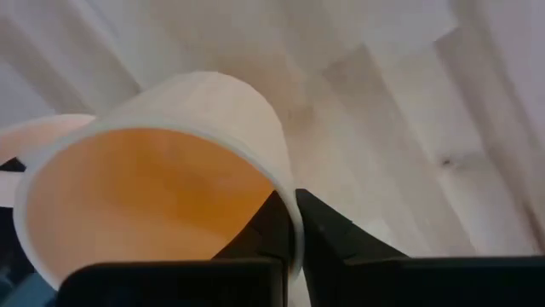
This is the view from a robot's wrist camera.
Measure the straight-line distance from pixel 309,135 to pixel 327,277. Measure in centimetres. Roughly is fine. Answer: 9 cm
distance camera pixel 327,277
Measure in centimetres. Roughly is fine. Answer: 7 cm
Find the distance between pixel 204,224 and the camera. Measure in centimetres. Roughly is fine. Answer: 14 cm
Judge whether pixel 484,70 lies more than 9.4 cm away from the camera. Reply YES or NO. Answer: YES
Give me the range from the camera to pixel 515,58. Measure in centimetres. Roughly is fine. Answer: 12 cm
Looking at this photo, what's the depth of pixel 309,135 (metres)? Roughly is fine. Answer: 0.15 m
